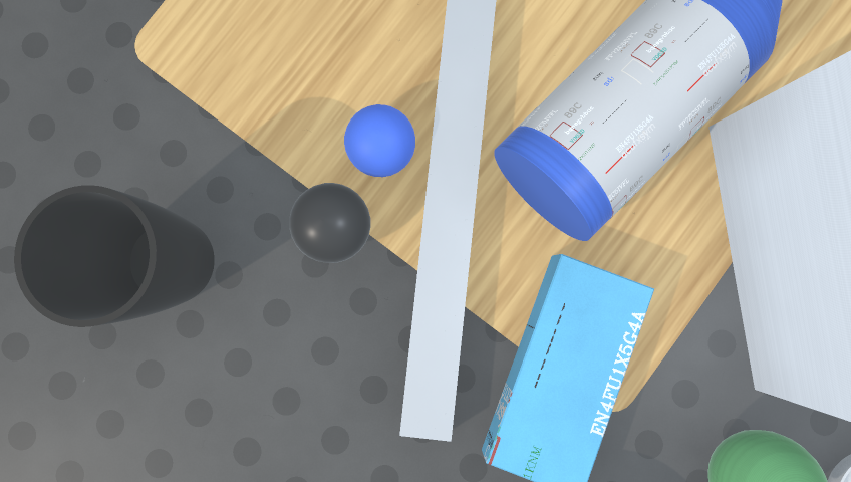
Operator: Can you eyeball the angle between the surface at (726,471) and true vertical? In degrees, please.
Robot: 14 degrees.
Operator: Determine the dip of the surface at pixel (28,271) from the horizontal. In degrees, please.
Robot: 89 degrees.
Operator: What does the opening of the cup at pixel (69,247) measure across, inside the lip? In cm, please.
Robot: 6 centimetres.
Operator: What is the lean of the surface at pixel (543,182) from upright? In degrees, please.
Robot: 0 degrees.
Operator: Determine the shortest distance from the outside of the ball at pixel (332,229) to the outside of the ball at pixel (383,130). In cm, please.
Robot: 1 centimetre.
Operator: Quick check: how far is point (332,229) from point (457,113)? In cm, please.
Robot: 9 centimetres.
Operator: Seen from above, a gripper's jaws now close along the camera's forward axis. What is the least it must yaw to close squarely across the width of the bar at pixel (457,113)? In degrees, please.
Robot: 84 degrees.
